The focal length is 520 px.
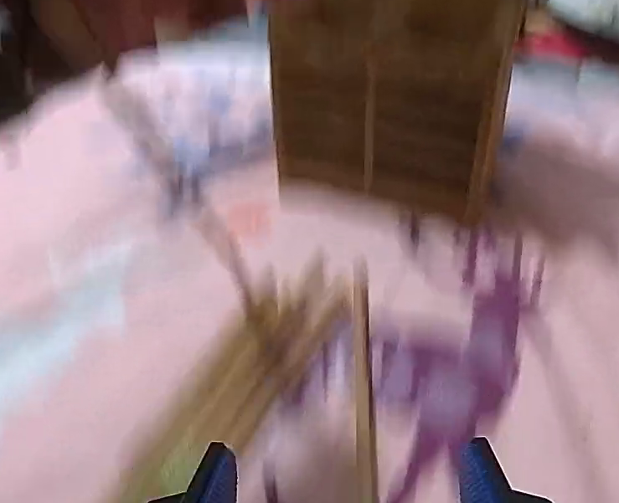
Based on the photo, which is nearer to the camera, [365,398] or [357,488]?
[357,488]

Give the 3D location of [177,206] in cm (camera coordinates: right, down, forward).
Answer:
(-9.5, -3.4, 36.4)

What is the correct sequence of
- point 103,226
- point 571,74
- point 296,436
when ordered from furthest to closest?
1. point 571,74
2. point 103,226
3. point 296,436

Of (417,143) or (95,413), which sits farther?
(417,143)

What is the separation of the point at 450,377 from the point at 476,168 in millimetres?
130

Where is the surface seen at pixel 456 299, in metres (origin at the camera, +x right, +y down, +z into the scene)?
(0.081, 0.025, 0.275)

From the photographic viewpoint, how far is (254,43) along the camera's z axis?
0.754 meters

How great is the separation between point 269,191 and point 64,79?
230.5 cm

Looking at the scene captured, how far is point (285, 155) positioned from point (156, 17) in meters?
1.806

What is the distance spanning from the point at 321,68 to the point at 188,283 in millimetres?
152

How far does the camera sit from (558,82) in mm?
513

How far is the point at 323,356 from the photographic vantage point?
0.250 metres

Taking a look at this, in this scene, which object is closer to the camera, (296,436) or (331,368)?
(296,436)

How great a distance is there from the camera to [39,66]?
2137mm

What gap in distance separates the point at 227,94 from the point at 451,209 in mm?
313

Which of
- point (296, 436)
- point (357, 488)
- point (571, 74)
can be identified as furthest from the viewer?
point (571, 74)

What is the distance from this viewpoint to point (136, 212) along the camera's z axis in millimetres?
361

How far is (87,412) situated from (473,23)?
316 millimetres

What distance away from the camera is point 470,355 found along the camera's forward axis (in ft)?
0.796

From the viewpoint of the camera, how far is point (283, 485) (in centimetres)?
19.6

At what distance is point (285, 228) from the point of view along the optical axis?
1.107 feet

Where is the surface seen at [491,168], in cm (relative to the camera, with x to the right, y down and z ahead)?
(11.0, -5.3, 30.2)

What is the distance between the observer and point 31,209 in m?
0.385
